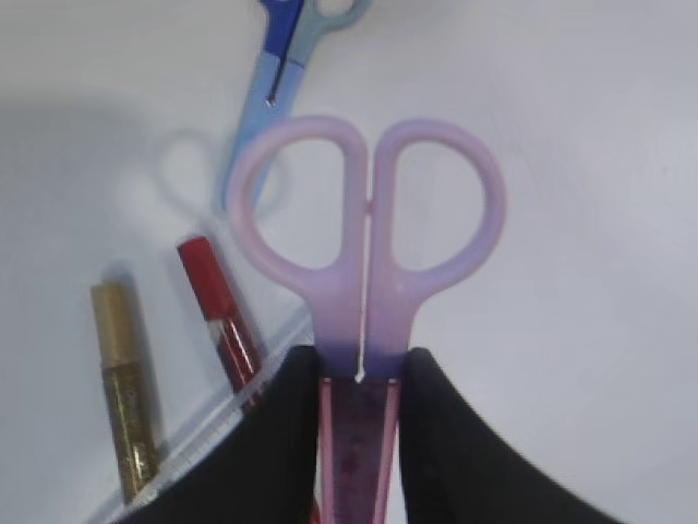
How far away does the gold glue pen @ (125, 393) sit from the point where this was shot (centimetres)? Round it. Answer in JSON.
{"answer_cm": 21}
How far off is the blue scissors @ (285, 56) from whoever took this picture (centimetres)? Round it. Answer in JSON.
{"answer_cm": 23}
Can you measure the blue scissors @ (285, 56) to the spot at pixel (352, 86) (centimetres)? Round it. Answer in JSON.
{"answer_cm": 3}
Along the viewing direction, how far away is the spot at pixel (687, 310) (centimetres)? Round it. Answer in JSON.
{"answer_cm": 25}
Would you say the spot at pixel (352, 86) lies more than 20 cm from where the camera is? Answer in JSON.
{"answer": true}
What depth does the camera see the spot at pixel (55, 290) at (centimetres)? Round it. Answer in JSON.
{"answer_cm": 22}
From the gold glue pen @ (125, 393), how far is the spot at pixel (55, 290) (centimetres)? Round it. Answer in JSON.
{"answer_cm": 5}
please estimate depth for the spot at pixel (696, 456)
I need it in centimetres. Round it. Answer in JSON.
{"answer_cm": 24}
